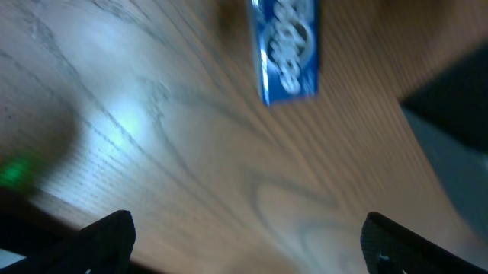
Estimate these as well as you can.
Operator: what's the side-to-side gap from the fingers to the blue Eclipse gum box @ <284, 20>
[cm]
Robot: Approximately 2.1 centimeters right.
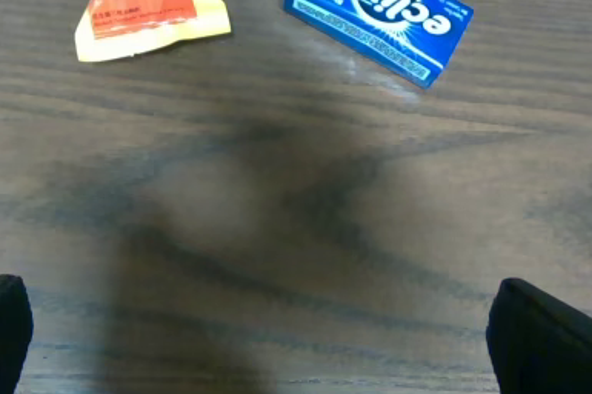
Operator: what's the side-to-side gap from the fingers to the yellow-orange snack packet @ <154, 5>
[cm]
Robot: Approximately 4.2 centimeters left.
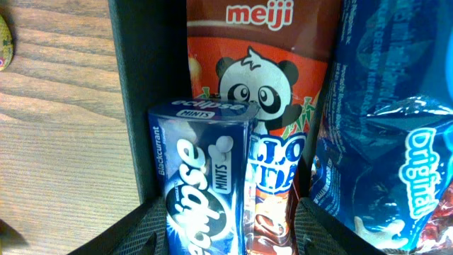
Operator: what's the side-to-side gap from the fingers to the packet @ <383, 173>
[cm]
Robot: Approximately 5.1 centimeters right.
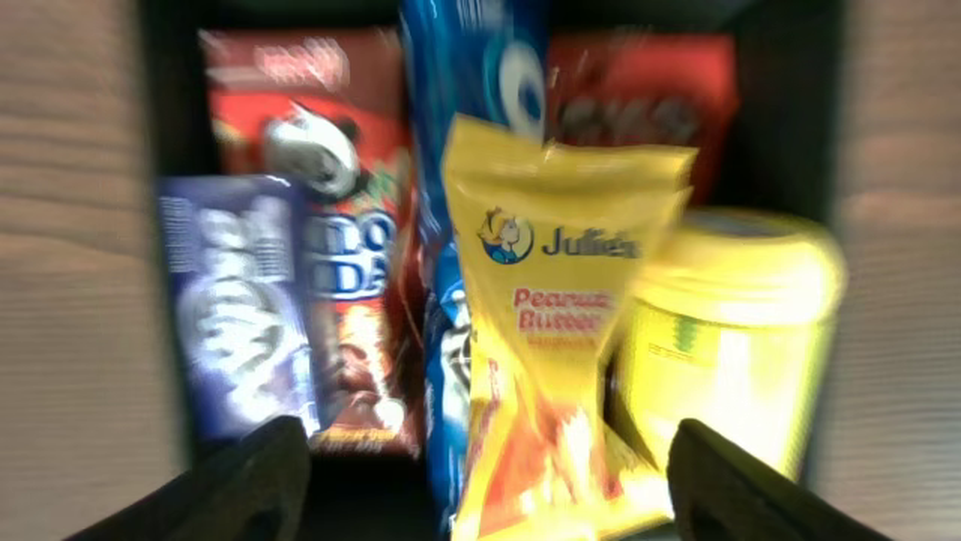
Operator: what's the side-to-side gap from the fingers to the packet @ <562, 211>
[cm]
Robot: Approximately 2.0 centimeters right.
